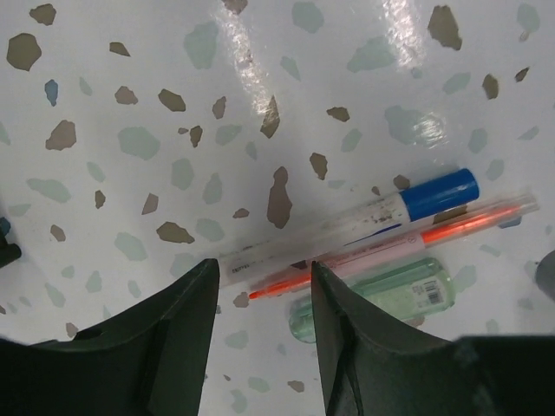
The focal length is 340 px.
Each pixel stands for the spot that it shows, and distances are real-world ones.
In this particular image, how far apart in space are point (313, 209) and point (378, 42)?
0.261 feet

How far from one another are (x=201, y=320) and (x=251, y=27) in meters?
0.121

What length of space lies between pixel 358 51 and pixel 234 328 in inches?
6.24

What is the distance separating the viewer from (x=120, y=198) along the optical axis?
177 mm

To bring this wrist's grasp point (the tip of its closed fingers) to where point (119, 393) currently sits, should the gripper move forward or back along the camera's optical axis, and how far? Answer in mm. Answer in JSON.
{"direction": "back", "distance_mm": 92}

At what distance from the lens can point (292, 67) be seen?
14.9 cm

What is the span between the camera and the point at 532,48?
0.137m

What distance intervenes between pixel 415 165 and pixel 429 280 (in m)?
0.055

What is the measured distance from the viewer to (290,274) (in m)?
0.181

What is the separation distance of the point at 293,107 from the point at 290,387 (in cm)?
16.5

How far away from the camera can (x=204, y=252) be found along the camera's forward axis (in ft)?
0.599

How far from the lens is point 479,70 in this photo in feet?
0.464

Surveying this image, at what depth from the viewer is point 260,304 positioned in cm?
19.0

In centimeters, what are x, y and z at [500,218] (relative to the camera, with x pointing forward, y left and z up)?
(15.5, -10.1, -0.4)

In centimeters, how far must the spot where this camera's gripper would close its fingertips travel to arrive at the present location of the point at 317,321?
4.0

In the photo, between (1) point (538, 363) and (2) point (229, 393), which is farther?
(2) point (229, 393)

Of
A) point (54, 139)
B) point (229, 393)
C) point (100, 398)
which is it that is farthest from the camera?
point (229, 393)

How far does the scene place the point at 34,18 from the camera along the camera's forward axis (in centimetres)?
15.3

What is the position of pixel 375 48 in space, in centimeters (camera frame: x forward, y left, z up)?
(14.3, -3.9, 6.9)

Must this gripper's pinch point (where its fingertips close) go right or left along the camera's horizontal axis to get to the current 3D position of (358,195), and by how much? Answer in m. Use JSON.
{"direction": "right", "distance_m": 0.045}

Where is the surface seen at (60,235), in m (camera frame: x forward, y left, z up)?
(0.188, 0.125, -0.014)

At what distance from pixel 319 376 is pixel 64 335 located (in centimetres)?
16.2

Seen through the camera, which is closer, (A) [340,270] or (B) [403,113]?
(B) [403,113]

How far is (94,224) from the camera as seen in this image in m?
0.184

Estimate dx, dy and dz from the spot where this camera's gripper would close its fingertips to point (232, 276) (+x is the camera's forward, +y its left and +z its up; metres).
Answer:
(0.037, 0.019, -0.012)

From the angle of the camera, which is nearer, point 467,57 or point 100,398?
point 100,398

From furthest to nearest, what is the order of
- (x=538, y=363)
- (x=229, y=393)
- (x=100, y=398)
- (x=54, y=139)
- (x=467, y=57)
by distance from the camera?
(x=229, y=393)
(x=54, y=139)
(x=467, y=57)
(x=100, y=398)
(x=538, y=363)
